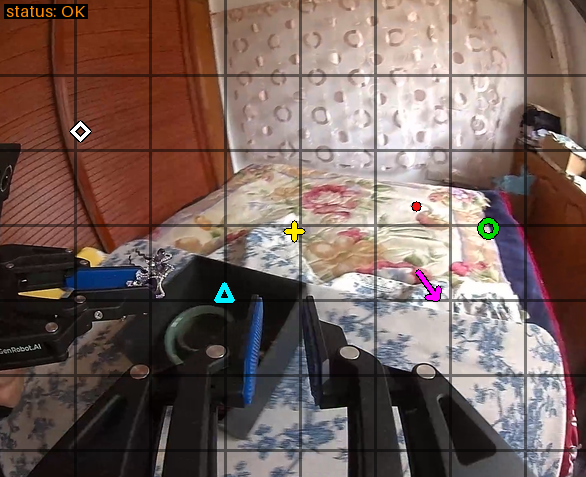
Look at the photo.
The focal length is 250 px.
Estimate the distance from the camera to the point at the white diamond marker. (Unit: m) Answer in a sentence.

The camera is 0.580 m from the point at the white diamond marker.

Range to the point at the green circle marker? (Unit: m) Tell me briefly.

Depth: 0.797 m.

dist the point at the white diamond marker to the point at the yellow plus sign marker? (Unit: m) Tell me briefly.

~0.884 m

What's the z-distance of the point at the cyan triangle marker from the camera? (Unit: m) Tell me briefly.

The depth is 0.239 m.

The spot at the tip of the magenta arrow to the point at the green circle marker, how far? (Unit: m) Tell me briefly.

I get 0.591 m.

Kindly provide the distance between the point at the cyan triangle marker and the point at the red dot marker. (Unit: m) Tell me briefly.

Looks like 0.970 m.

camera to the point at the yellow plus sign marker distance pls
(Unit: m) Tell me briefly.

Close to 0.887 m.

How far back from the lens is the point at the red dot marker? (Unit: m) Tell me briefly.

Estimated at 0.976 m.

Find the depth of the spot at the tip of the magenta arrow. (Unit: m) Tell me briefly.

The depth is 0.493 m.

